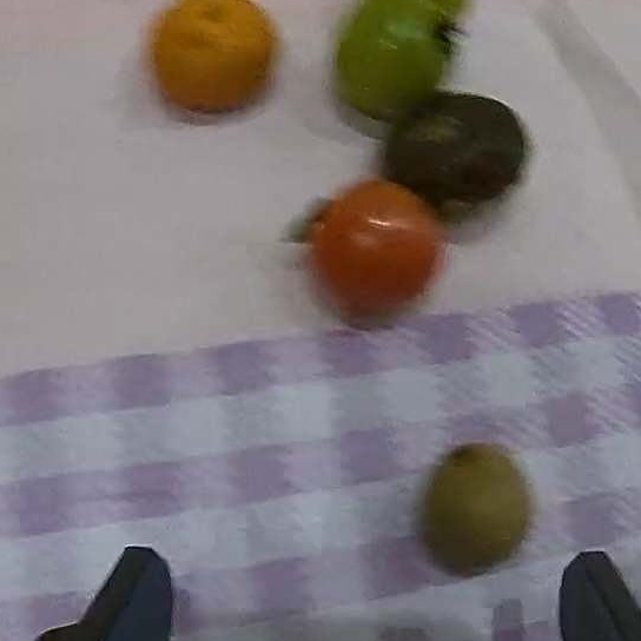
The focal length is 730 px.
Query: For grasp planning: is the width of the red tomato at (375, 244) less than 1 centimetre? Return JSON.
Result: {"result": false}
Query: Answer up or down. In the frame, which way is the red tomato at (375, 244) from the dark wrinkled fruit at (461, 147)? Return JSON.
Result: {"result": "down"}
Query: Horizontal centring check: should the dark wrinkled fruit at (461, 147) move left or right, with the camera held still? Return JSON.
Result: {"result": "left"}
